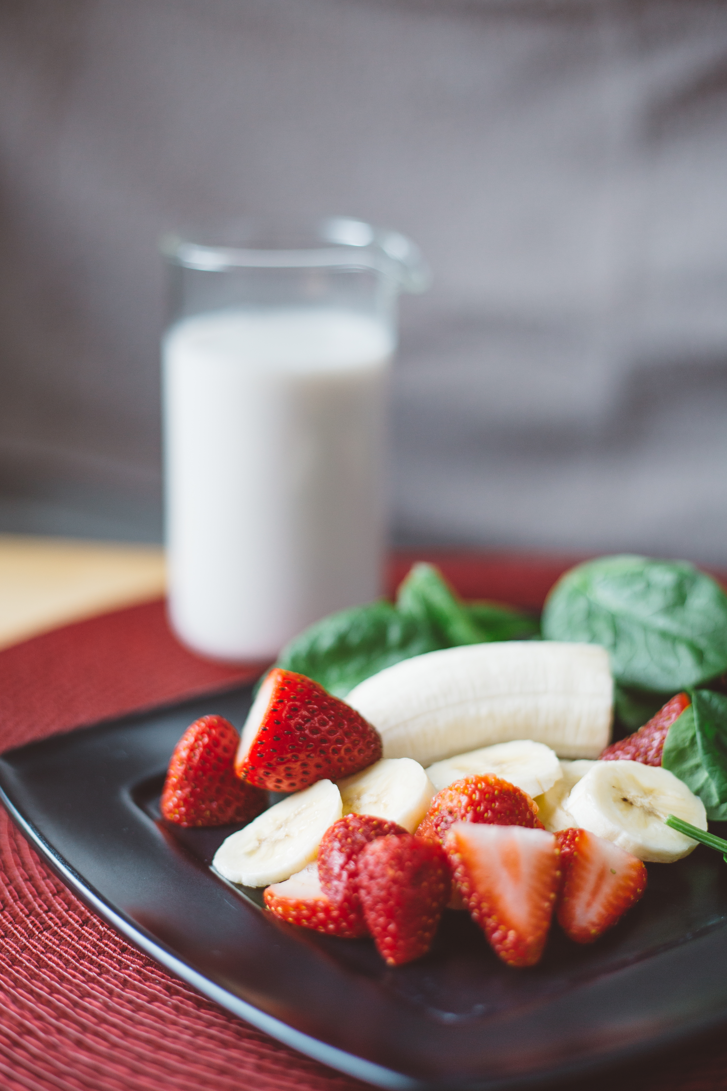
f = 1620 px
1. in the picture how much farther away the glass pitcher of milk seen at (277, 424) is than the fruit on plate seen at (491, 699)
About 8.0 centimetres
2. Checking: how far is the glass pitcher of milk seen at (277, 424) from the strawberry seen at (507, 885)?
About 20.1 centimetres
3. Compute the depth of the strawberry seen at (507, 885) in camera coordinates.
About 35.9 centimetres
